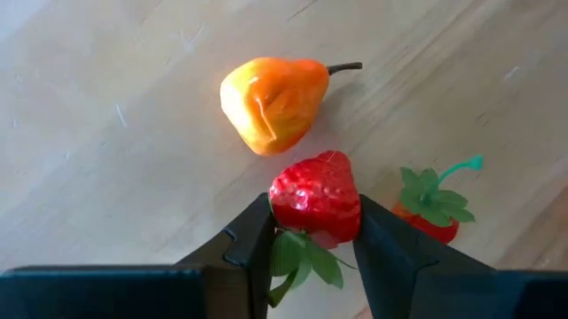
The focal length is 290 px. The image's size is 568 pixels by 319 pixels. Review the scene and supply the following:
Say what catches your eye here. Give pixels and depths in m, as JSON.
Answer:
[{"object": "red strawberry", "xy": [317, 195], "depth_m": 0.087}, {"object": "orange pear", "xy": [270, 100], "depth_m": 0.082}]

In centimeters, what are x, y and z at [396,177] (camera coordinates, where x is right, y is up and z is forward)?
(4.5, -0.6, 11.6)

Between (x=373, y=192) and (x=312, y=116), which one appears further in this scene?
(x=373, y=192)

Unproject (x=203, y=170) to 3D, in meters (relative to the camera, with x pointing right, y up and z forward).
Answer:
(-0.031, -0.003, 0.110)

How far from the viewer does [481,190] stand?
119 millimetres

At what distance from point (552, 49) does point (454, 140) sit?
0.176 ft

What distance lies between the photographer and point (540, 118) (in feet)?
0.386

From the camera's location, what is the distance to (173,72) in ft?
0.346

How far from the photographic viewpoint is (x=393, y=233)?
74 mm

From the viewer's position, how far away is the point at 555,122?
0.388 feet

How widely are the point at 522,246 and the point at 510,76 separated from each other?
73 millimetres

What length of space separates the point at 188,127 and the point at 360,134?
66mm

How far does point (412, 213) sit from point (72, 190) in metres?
0.126

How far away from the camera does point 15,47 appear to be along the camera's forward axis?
0.330ft

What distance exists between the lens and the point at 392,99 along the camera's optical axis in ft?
0.369

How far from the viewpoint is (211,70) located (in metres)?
0.106

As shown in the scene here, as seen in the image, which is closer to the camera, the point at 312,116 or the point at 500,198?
the point at 312,116
